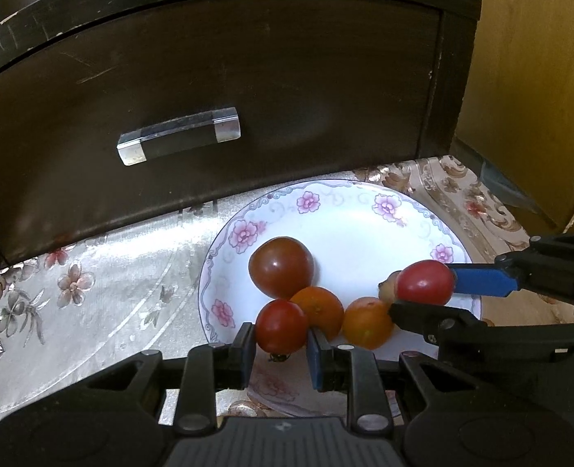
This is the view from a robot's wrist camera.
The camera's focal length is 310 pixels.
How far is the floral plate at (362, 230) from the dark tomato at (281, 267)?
Approx. 8.7 cm
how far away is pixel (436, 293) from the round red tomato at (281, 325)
Approx. 8.3 cm
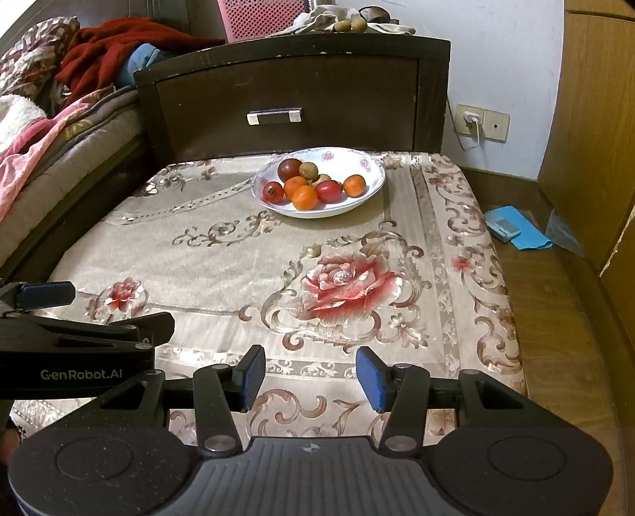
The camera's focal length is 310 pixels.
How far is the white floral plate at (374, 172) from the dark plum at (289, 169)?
Approx. 11.5 cm
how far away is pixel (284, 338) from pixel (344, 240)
Approx. 13.7 cm
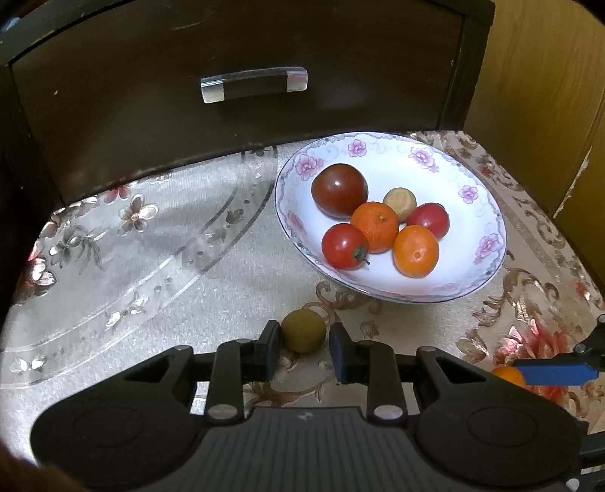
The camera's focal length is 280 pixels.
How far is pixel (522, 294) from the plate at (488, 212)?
Approx. 7.4 cm
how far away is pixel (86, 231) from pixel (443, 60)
Approx. 40.4 cm
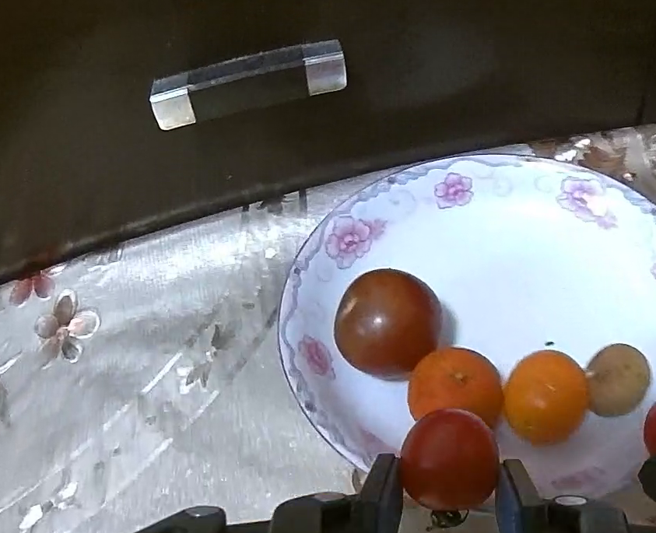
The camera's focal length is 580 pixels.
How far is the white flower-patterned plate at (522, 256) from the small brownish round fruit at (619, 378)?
Approx. 8.6 cm
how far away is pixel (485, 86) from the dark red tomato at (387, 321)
Approx. 15.1 cm
